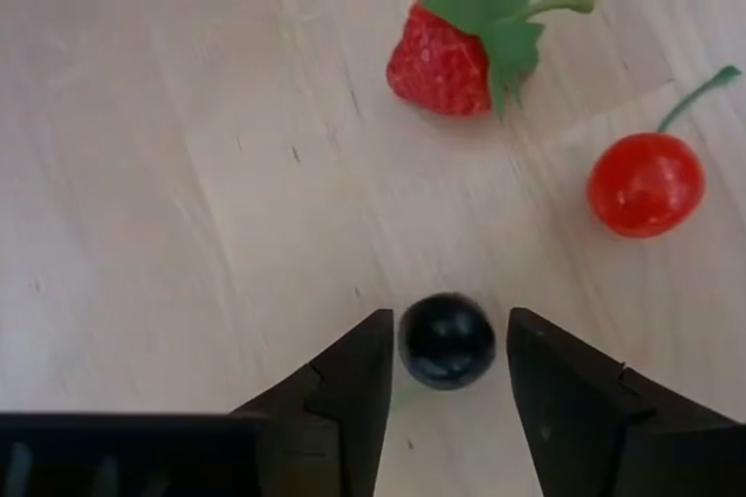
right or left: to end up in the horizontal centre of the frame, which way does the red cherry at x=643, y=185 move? left
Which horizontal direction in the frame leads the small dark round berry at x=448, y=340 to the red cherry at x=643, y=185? right
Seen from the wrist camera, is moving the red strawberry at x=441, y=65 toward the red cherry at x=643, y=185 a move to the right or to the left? right
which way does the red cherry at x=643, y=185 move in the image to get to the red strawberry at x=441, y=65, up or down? up
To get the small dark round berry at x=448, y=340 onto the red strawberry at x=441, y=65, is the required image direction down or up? up
